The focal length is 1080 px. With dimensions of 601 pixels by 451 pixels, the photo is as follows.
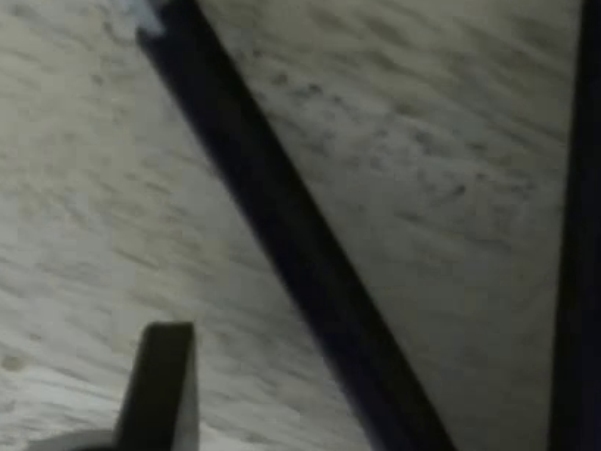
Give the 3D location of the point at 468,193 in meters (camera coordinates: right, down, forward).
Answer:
(0.024, -0.005, 0.156)

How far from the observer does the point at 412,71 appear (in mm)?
148

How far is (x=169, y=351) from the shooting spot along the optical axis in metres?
0.143

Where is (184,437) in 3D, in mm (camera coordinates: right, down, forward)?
(-15, 27, 135)

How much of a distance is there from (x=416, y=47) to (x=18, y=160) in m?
0.059

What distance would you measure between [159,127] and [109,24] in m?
0.016

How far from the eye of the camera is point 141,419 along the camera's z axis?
127 mm

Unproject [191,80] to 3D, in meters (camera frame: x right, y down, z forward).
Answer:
(-0.015, -0.020, 0.145)

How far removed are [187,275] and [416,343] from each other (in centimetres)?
3.8

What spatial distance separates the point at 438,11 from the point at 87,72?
4.9cm

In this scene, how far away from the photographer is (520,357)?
0.171 m

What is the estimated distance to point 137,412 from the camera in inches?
5.05

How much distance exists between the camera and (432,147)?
15.3cm

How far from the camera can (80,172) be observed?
157mm

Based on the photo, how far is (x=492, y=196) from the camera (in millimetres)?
157

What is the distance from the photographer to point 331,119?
15.1cm
